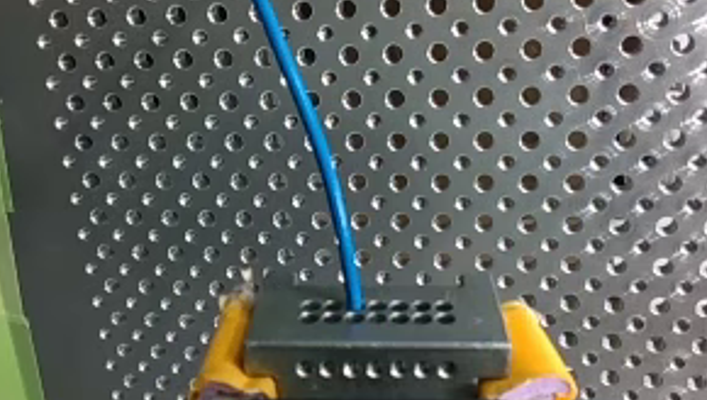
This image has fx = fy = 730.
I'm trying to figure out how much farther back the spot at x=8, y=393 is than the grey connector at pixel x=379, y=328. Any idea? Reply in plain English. The spot at x=8, y=393 is farther by 33.3cm.
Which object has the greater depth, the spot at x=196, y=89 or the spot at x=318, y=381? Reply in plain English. The spot at x=196, y=89 lies farther out.
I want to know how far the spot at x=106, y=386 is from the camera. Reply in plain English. Looks like 42.7cm.
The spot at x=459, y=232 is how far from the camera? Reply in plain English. I'd say 34.9cm.
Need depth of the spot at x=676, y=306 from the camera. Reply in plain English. The depth is 33.9cm.
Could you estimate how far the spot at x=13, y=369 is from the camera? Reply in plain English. I'd estimate 43.7cm.
